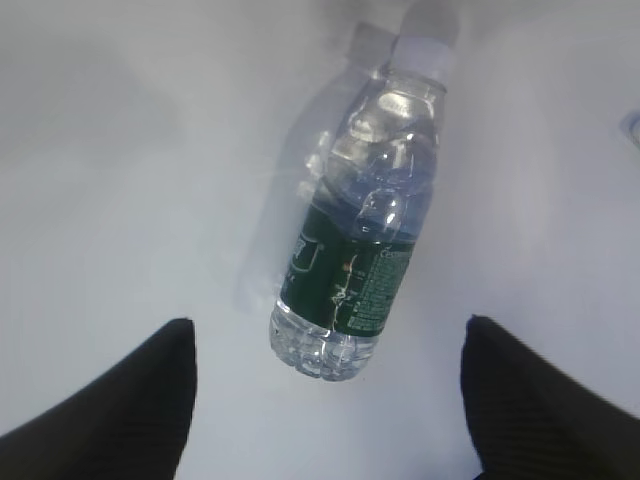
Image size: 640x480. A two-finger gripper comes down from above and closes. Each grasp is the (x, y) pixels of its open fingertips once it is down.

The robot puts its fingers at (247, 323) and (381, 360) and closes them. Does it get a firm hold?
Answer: No

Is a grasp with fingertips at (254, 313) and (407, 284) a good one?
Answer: Yes

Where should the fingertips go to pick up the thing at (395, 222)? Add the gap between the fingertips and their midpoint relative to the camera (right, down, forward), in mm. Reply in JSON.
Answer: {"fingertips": [[293, 186], [432, 233]], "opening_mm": 80, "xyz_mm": [24, -7, 264]}

